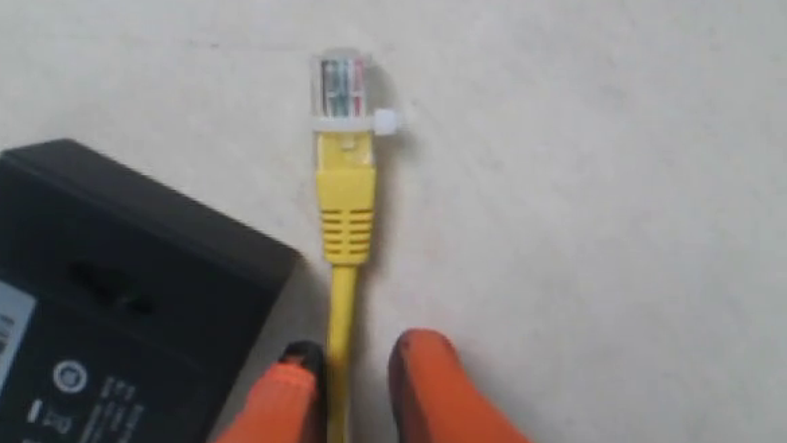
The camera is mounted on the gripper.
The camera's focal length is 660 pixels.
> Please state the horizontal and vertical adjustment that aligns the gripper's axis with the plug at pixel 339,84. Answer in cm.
left 0.4 cm; up 5.4 cm
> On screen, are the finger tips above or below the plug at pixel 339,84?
below
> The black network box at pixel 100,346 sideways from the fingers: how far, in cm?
left 4.6 cm
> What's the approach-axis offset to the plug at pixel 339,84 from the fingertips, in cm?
about 1.8 cm
